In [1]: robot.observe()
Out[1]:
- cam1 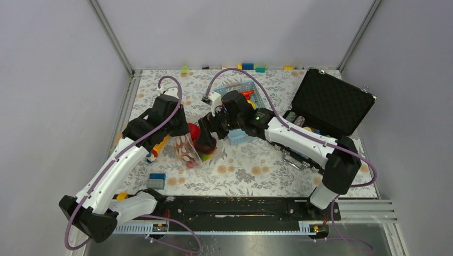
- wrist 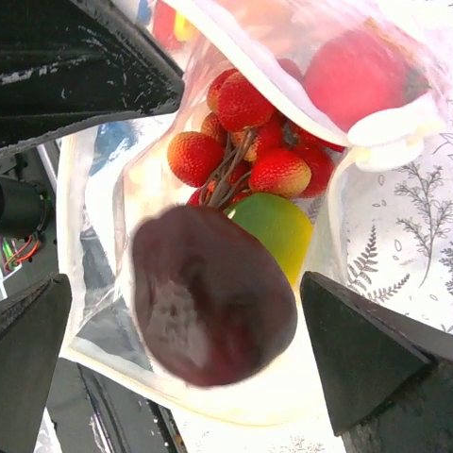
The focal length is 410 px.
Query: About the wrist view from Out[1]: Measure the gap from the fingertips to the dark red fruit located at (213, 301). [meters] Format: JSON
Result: {"result_m": 0.034}
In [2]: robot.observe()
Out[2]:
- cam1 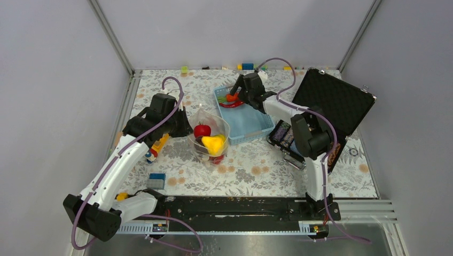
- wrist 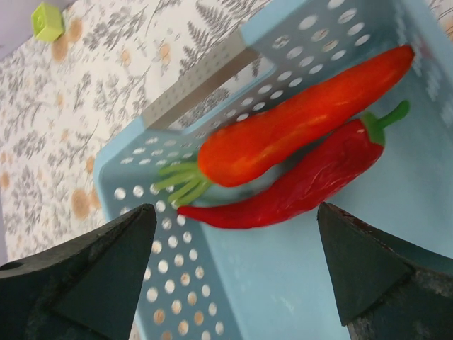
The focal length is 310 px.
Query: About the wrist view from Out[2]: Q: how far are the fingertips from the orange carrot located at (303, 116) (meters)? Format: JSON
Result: {"result_m": 0.067}
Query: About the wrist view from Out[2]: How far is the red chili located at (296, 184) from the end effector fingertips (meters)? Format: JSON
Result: {"result_m": 0.054}
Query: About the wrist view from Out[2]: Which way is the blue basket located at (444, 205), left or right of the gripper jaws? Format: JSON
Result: {"result": "right"}
